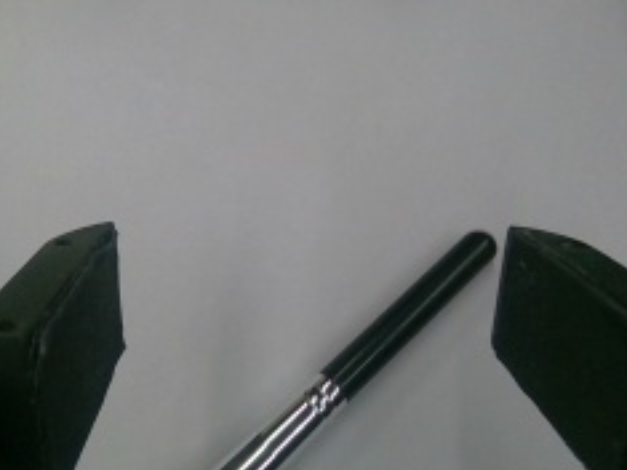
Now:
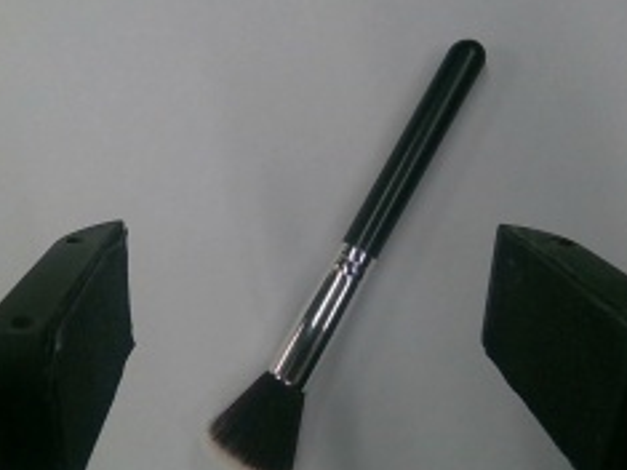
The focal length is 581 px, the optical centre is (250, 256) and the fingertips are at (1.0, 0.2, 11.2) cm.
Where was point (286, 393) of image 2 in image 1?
out of view
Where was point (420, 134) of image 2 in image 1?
[425, 296]
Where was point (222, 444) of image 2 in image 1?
out of view
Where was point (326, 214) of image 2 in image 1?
[307, 342]
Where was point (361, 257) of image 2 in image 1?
[333, 394]
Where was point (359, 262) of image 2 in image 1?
[330, 398]
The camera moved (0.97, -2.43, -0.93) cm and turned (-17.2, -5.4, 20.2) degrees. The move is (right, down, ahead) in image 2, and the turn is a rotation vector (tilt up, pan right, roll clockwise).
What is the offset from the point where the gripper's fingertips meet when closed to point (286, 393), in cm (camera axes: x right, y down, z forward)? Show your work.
Match in image 1: out of view, so can't triangulate
Depth ≈ 17.6 cm
Right of the camera = (x - centre x) · depth / focal length = (286 - 250) · 17.6 / 581 = 1.1 cm
Down from the camera = (y - centre y) · depth / focal length = (393 - 256) · 17.6 / 581 = 4.2 cm
Offset = (right, down, depth) - fingertips = (1.1, 4.2, 17.6) - (1.0, 0.2, 11.2) = (0.1, 4.0, 6.4) cm
Between the fingers? no
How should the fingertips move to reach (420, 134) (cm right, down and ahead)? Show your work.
Match in image 1: (425, 296)
Lens distortion: small
With the camera's turn undone = (425, 296) rotated by (17.2, 5.4, -20.2) degrees = (466, 42)
Shift in y = 42 - 134 = -92 px
Pixels from centre = 42 - 256 = -214 px
Depth = (focal length · move down - pixels from centre · move ahead) / shift = (581 · (-2.43) - (-214) · (-0.93)) / (-92) = (-1411.83 - 199.02) / (-92) = -1610.85 / (-92) = 17.5 cm
Right of the camera = (x - centre x) · depth / focal length = (420 - 250) · 17.5 / 581 = 5.1 cm
Down from the camera = (y - centre y) · depth / focal length = (134 - 256) · 17.5 / 581 = -3.7 cm
Offset = (right, down, depth) - fingertips = (5.1, -3.7, 17.5) - (1.0, 0.2, 11.2) = (4.1, -3.9, 6.3) cm
Between the fingers? no
